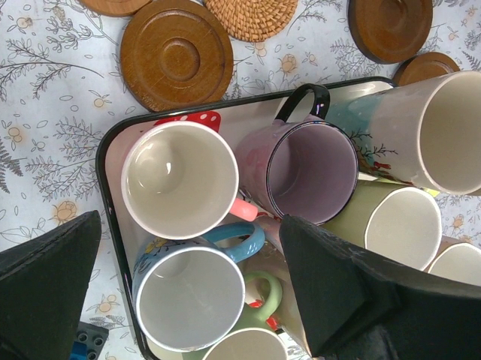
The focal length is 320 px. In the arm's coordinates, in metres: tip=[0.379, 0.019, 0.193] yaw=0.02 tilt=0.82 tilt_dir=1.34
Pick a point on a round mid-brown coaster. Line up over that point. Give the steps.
Round mid-brown coaster: at (175, 56)
Spot straight below the gripper: (147, 189)
Offset right in the image ~ 0.027 m
Offset up in the image ~ 0.126 m
Image right, in the arm's axes = (cos(yaw), sin(yaw)) = (cos(0.02), sin(0.02)) = (1.000, 0.020)
Image up, in the arm's axes = (-sin(yaw), cos(yaw)) = (-0.020, 1.000)
Move = offset right * image right + offset up * image up = 0.027 * (1.000, 0.020) + 0.126 * (-0.020, 1.000) = (0.024, 0.127) m
Target = tip + move = (0.379, 0.019) + (0.024, 0.127) = (0.403, 0.146) m
Length of the move = sqrt(0.024**2 + 0.127**2) = 0.129 m
Lined up before moving (within 0.02 m)? 0.129 >= 0.02, so no
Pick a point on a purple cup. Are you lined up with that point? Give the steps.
Purple cup: at (297, 161)
Spot straight below the gripper: (147, 189)
Offset right in the image ~ 0.160 m
Offset up in the image ~ 0.027 m
Image right, in the arm's axes = (cos(yaw), sin(yaw)) = (cos(0.02), sin(0.02)) = (1.000, 0.020)
Image up, in the arm's axes = (-sin(yaw), cos(yaw)) = (-0.020, 1.000)
Move = offset right * image right + offset up * image up = 0.160 * (1.000, 0.020) + 0.027 * (-0.020, 1.000) = (0.159, 0.030) m
Target = tip + move = (0.379, 0.019) + (0.159, 0.030) = (0.538, 0.049) m
Length of the move = sqrt(0.159**2 + 0.030**2) = 0.162 m
Lined up (within 0.02 m)? 0.162 >= 0.02, so no
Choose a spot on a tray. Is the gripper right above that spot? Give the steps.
Tray: at (246, 112)
Spot straight below the gripper: (147, 189)
Offset right in the image ~ 0.103 m
Offset up in the image ~ 0.076 m
Image right, in the arm's axes = (cos(yaw), sin(yaw)) = (cos(0.02), sin(0.02)) = (1.000, 0.020)
Image up, in the arm's axes = (-sin(yaw), cos(yaw)) = (-0.020, 1.000)
Move = offset right * image right + offset up * image up = 0.103 * (1.000, 0.020) + 0.076 * (-0.020, 1.000) = (0.101, 0.078) m
Target = tip + move = (0.379, 0.019) + (0.101, 0.078) = (0.480, 0.097) m
Length of the move = sqrt(0.101**2 + 0.078**2) = 0.128 m
Lined up (within 0.02 m)? 0.128 >= 0.02, so no
